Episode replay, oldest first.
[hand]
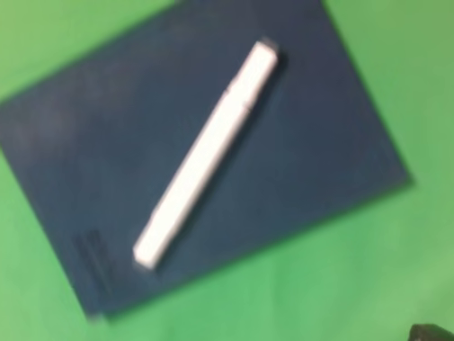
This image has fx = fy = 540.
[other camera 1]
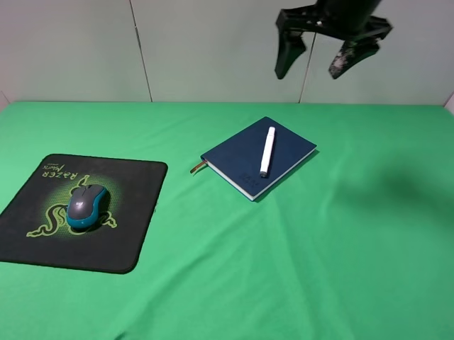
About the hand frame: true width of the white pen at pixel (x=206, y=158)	2 cm.
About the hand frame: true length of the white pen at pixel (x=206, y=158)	15 cm.
